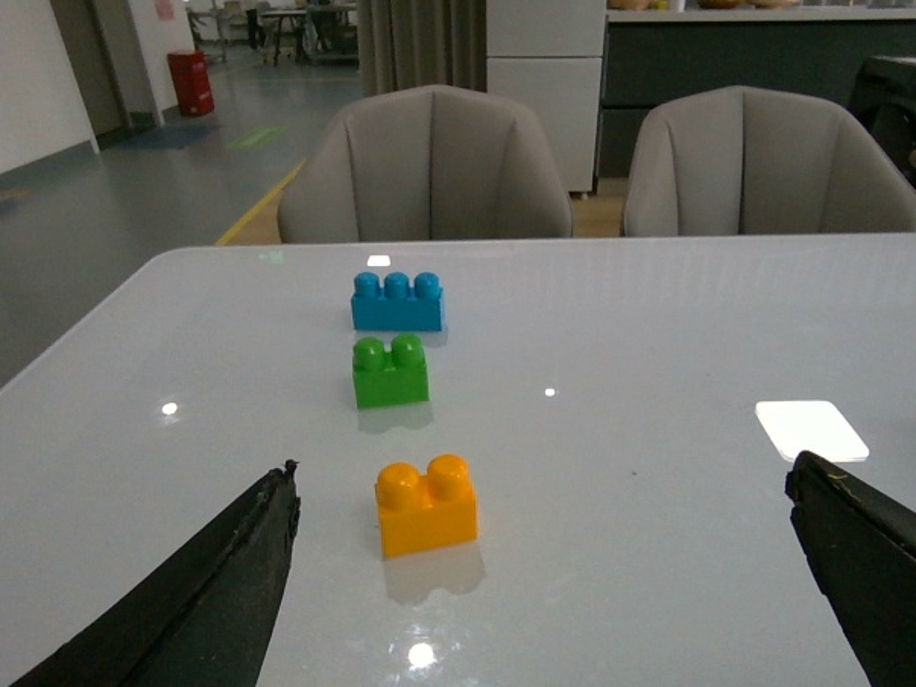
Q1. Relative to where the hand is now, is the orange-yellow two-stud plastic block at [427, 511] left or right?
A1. left

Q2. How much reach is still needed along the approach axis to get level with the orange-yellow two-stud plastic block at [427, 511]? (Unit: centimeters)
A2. 19.8 centimeters

